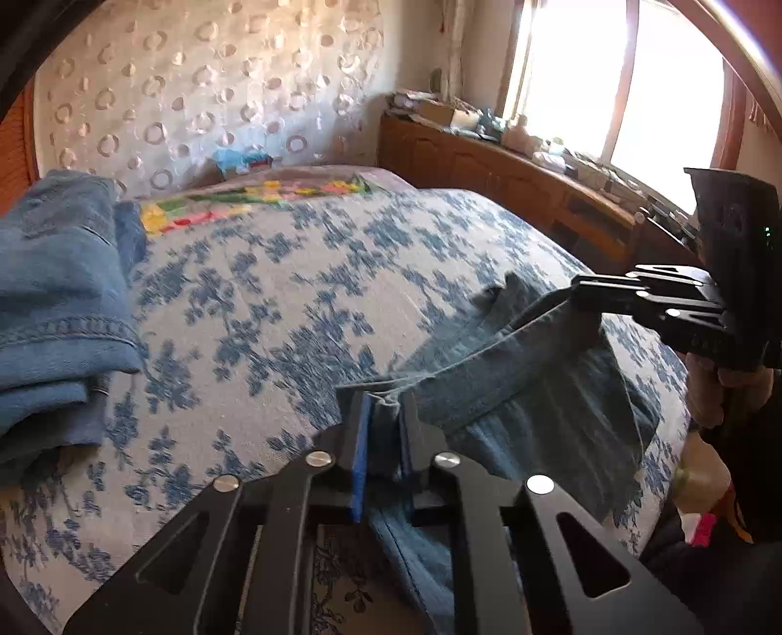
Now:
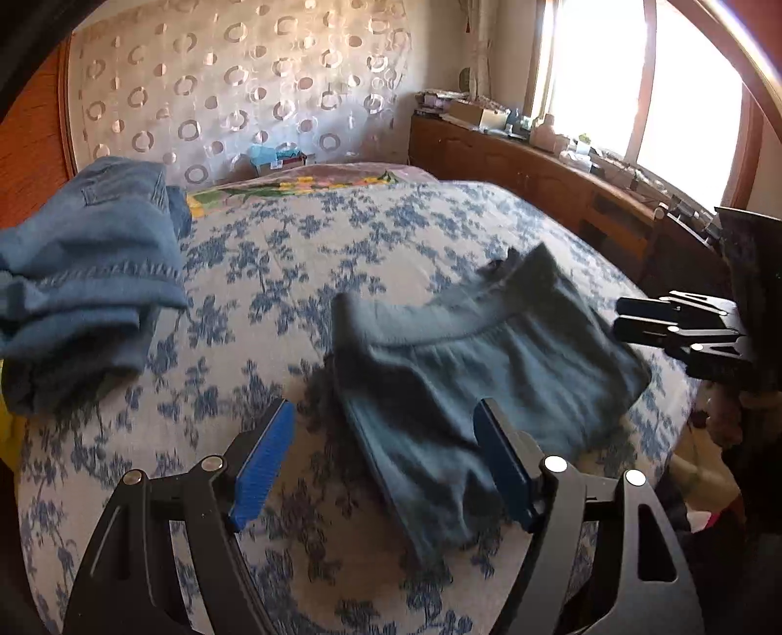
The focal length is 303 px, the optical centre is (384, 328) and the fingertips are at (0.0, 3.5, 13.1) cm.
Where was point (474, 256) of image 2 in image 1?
[466, 280]
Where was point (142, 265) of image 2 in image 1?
[81, 324]
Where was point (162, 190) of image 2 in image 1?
[107, 213]
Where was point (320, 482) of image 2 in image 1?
[326, 578]
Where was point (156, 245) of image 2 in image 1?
[96, 293]
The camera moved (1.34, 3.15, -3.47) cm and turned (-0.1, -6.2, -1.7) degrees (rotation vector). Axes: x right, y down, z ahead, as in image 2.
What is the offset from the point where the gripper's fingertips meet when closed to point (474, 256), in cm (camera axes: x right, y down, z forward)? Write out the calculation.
Match in image 1: (466, 280)
Lens distortion: small
Without the rotation = (466, 280) rotated by (0.1, 6.2, 1.7) degrees = (504, 281)
Parallax in x = 504 - 474 = 30 px
Pixels from centre = 504 - 384 = 120 px
Depth = (focal length · move right - pixels from centre · move ahead) / parallax = (303 · 1.34 - 120 · (-3.47)) / 30 = (406.02 - (-416.4)) / 30 = 822.42 / 30 = 27.4 cm
Right of the camera ≈ 8.6 cm
Down from the camera ≈ -6.8 cm
Offset = (right, down, depth) - fingertips = (8.6, -6.8, 27.4) - (0.0, 3.5, 13.1) = (8.6, -10.3, 14.3) cm
Between the fingers? no
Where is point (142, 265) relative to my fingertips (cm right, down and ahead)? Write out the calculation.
Match in image 1: (81, 324)
Lens distortion: too large to triangulate
Depth ≈ 13.7 cm
Right of the camera ≈ -14.7 cm
Down from the camera ≈ -3.8 cm
Offset = (right, down, depth) - fingertips = (-14.7, -3.8, 13.7) - (0.0, 3.5, 13.1) = (-14.7, -7.3, 0.6) cm
Between the fingers? no
